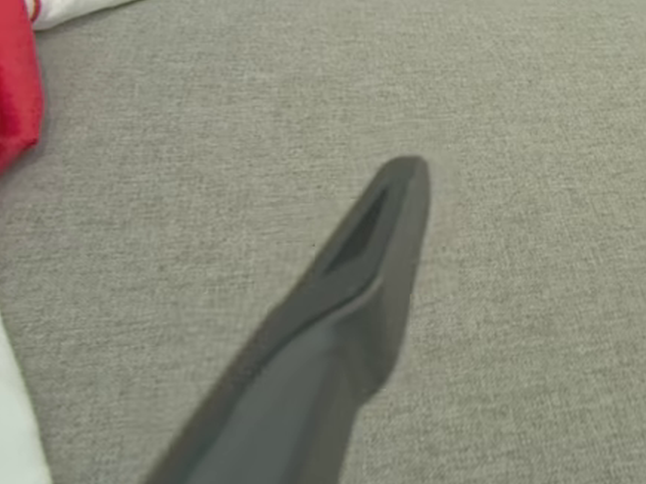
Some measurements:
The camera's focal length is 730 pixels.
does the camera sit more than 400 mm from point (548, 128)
No.
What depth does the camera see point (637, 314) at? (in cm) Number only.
20
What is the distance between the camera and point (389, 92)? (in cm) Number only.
29
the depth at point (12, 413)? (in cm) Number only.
20
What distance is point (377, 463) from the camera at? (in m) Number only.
0.19
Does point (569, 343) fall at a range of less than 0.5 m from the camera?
Yes.
